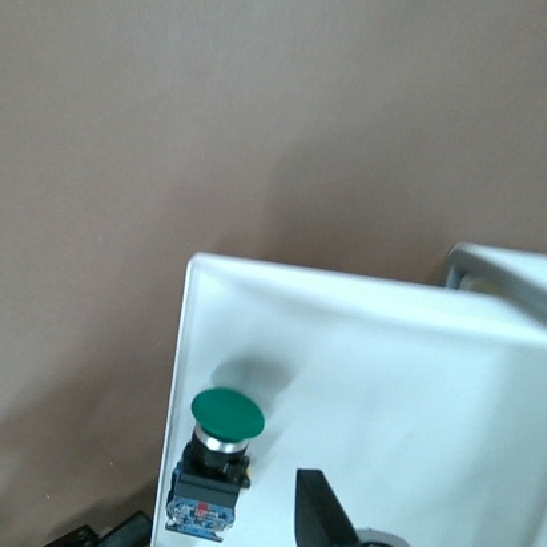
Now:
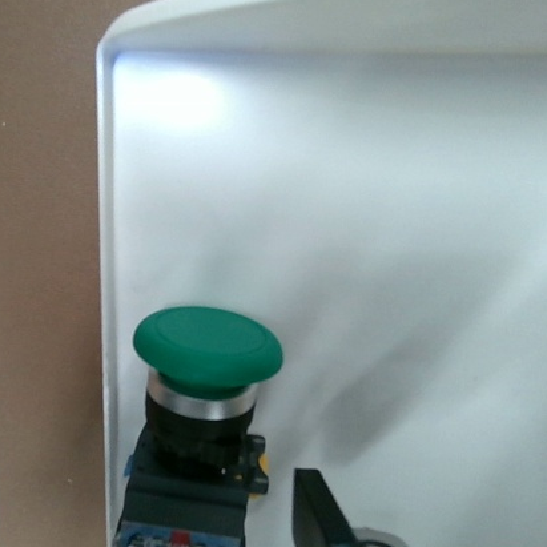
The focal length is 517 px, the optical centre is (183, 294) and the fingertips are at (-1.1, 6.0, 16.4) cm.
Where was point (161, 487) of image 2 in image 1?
[196, 481]
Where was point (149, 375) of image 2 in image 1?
[196, 425]
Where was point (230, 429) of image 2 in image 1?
[234, 457]
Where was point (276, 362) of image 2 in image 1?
[260, 428]
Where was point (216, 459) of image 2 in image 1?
[226, 470]
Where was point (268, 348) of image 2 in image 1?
[258, 421]
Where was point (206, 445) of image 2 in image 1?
[221, 463]
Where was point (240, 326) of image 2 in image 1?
[246, 407]
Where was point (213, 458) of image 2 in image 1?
[225, 470]
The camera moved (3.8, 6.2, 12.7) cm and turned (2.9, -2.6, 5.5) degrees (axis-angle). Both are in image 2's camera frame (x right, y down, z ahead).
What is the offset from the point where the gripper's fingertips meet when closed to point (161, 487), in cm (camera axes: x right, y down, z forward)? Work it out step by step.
Match in image 1: (196, 481)
Lens distortion: small
With the camera's turn undone = (196, 481) rotated by (-2.9, 2.6, -5.5) degrees = (240, 508)
Disparity in x = 240 − 161 = 79 px
Pixels from centre = 240 − 183 = 57 px
Depth = (focal length × move right − pixels from centre × move ahead) ÷ disparity = (517 × 3.8 − 57 × 12.7) ÷ 79 = (1964.6 − 723.9) ÷ 79 = 1240.7 ÷ 79 = 15.7 cm
Right of the camera = (x − centre x) × depth ÷ focal length = (161 − 183) × 15.7 ÷ 517 = -0.7 cm
Down from the camera = (y − centre y) × depth ÷ focal length = (487 − 294) × 15.7 ÷ 517 = 5.9 cm
From the fingertips = (right, down, depth) − fingertips = (-0.7, 5.9, 15.7) − (-1.1, 6.0, 16.4) = (0.4, -0.1, -0.7) cm
Would the fingertips close on that exact spot? yes
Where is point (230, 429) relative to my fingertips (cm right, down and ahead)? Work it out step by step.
Match in image 1: (234, 457)
Lens distortion: small
With the camera's turn undone = (234, 457) rotated by (-2.9, 2.6, -5.5) degrees = (276, 480)
Disparity in y = 480 − 429 = 51 px
Pixels from centre = 480 − 294 = 186 px
Depth = (focal length × move down − pixels from centre × move ahead) ÷ disparity = (517 × 6.2 − 186 × 12.7) ÷ 51 = (3205.4 − 2362.2) ÷ 51 = 843.2 ÷ 51 = 16.5 cm
Right of the camera = (x − centre x) × depth ÷ focal length = (230 − 183) × 16.5 ÷ 517 = 1.5 cm
Down from the camera = (y − centre y) × depth ÷ focal length = (429 − 294) × 16.5 ÷ 517 = 4.3 cm
From the fingertips = (right, down, depth) − fingertips = (1.5, 4.3, 16.5) − (-1.1, 6.0, 16.4) = (2.6, -1.7, 0.1) cm
Would the fingertips close on that exact spot? maybe
